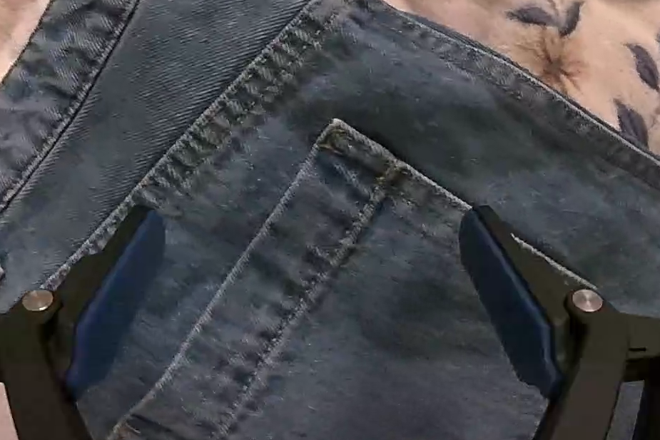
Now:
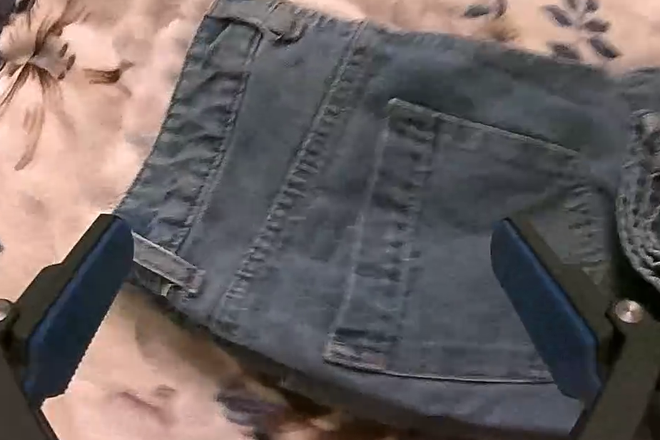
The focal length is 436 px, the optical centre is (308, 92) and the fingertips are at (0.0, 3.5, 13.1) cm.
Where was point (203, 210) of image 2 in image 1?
[27, 189]
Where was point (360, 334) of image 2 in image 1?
[164, 431]
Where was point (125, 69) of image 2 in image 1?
out of view
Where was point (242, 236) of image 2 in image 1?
[60, 242]
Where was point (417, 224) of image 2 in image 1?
[305, 316]
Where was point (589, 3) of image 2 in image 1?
out of view
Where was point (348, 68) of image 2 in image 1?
[281, 48]
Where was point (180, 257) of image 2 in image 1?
out of view
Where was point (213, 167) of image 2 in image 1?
[54, 134]
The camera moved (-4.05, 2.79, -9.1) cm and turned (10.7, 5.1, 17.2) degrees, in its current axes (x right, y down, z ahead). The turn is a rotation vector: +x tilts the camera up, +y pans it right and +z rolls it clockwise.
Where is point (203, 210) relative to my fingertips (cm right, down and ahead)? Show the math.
Match in image 1: (27, 189)
Lens distortion: too large to triangulate
Estimated depth: about 19.7 cm
Right of the camera: about -5.0 cm
Down from the camera: about 5.6 cm
Offset = (right, down, depth) - fingertips = (-5.0, 5.6, 19.7) - (0.0, 3.5, 13.1) = (-5.0, 2.1, 6.6) cm
Between the fingers? no
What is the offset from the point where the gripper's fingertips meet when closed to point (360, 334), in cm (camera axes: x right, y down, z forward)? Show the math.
Match in image 1: (164, 431)
Lens distortion: too large to triangulate
Estimated depth: about 16.8 cm
Right of the camera: about 2.3 cm
Down from the camera: about 10.6 cm
Offset = (right, down, depth) - fingertips = (2.3, 10.6, 16.8) - (0.0, 3.5, 13.1) = (2.3, 7.1, 3.7) cm
Between the fingers? no
